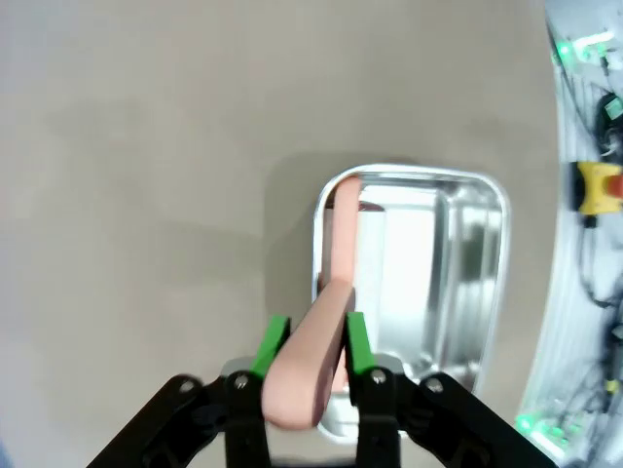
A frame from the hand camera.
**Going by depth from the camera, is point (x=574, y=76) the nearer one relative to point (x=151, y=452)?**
No.

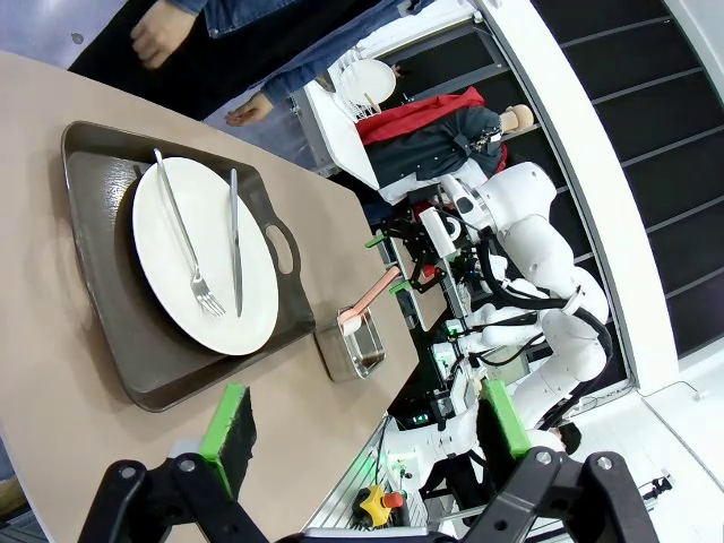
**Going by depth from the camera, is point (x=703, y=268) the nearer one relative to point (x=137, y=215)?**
No.

